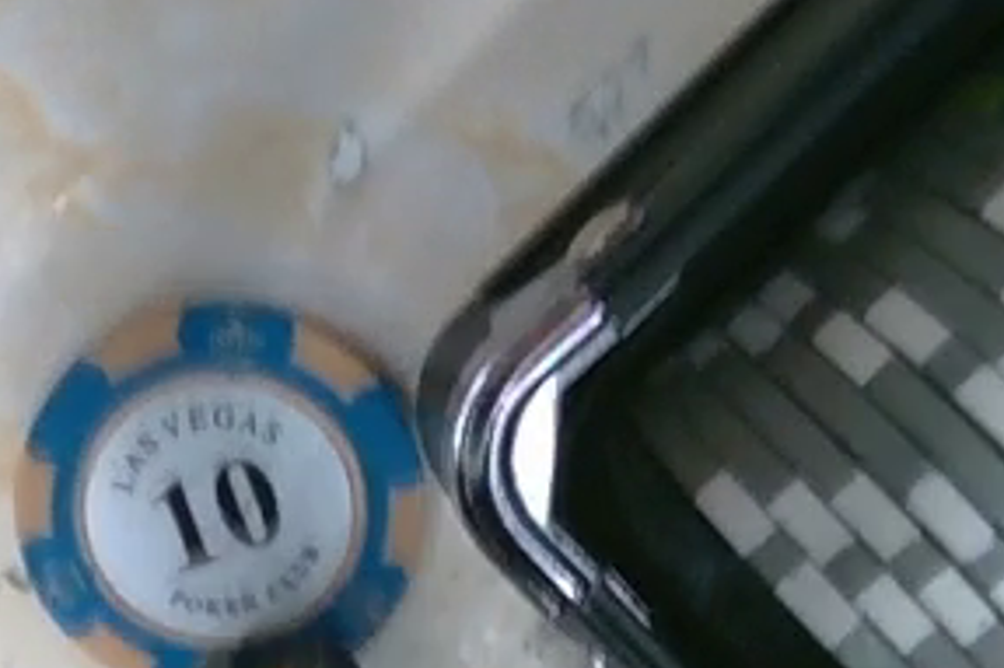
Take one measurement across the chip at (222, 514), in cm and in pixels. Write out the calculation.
Physical size ~ 3.5 cm
Edges: (174, 301), (251, 642)
Apparent size = sqrt((251 - 174)**2 + (642 - 301)**2) = 350 px
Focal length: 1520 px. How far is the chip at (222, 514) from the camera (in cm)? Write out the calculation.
Distance = focal length * physical size / apparent size = 1520 * 3.5 / 350 = 15.2 cm
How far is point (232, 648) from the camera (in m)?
0.145
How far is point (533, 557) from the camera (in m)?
0.116
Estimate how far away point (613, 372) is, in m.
0.116
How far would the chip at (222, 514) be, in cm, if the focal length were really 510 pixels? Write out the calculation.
Distance = focal length * physical size / apparent size = 510 * 3.5 / 350 = 5.1 cm
